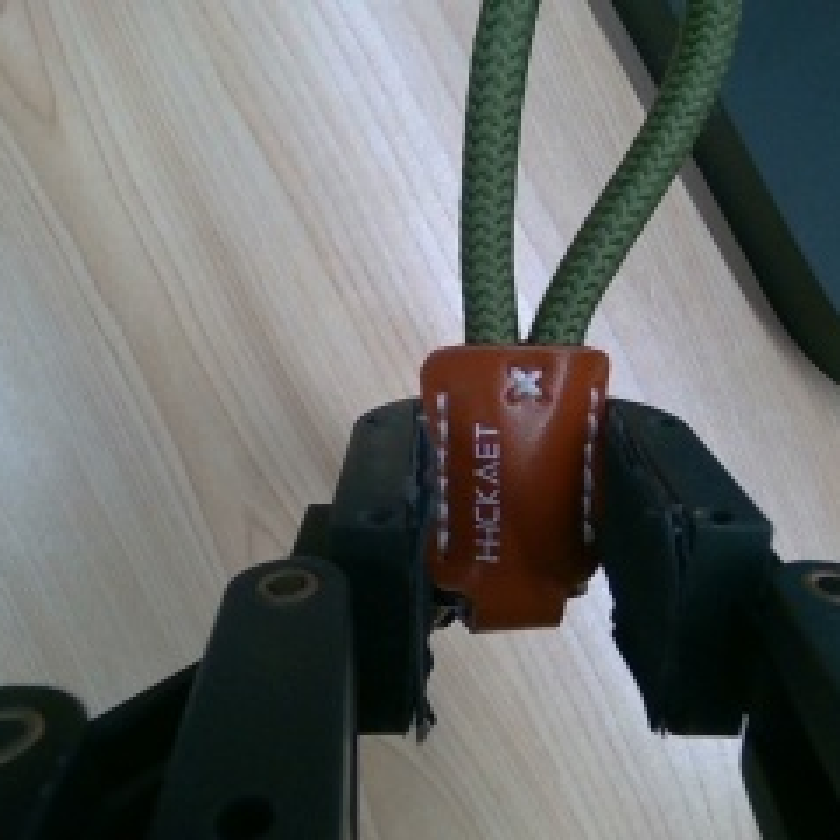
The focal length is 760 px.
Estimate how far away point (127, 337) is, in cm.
24.0
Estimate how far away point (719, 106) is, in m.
0.235
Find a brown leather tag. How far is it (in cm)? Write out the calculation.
Pixel: (505, 477)
Endpoints: (442, 488), (600, 488)
Size in pixels = 600 − 442 = 158 px
Real size ≈ 2.0 cm
Depth = focal length × real size / size in pixels = 760 × 2.0 / 158 = 9.6 cm
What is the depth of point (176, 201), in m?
0.243
